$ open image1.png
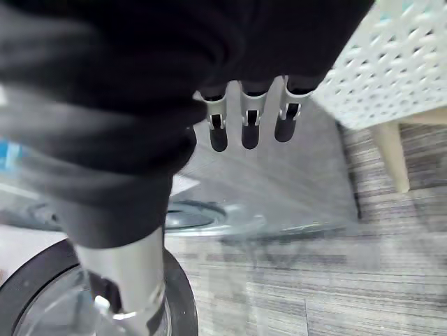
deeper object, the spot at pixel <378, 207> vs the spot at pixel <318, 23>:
the spot at pixel <378, 207>
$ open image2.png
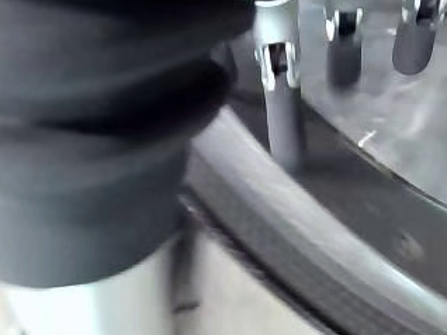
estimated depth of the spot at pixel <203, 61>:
9.9 cm
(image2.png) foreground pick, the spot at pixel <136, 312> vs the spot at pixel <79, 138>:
the spot at pixel <79, 138>
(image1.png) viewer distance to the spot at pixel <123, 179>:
5.8 cm
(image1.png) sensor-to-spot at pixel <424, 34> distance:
15.6 cm
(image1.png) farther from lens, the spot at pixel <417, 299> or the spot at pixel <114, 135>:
the spot at pixel <417, 299>
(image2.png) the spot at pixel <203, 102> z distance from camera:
9.9 cm
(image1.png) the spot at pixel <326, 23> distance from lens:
6.5 cm
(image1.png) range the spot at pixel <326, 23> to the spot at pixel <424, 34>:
16.1 cm
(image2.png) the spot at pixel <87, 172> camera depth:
9.1 cm
